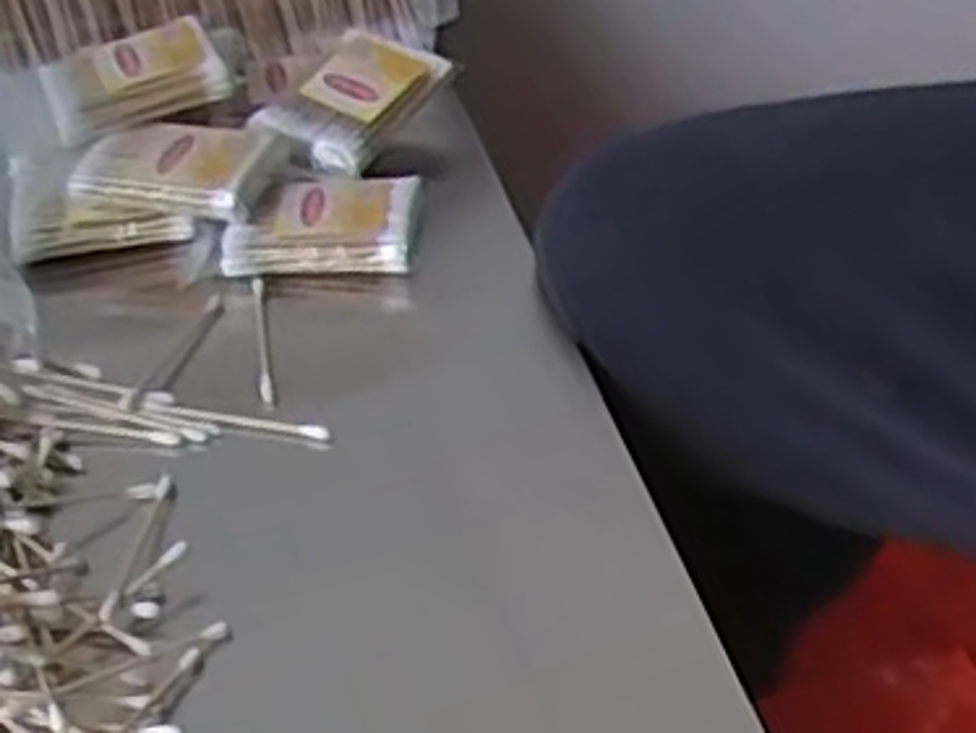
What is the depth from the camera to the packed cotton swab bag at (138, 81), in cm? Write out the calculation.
Edges: (47, 105), (240, 44)
Actual span parallel to the image plane ≈ 8.3 cm
Span in pixels = √((240 - 47)² + (105 - 44)²) = 202 px
Focal length ≈ 1460 px
Distance = focal length · actual span / span in pixels = 1460 · 8.3 / 202 = 60.0 cm
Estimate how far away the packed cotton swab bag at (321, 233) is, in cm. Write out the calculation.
Edges: (224, 230), (418, 224)
Actual span parallel to the image plane ≈ 7.6 cm
Span in pixels = √((418 - 224)² + (230 - 224)²) = 194 px
Distance = focal length · actual span / span in pixels = 1460 · 7.6 / 194 = 57.2 cm
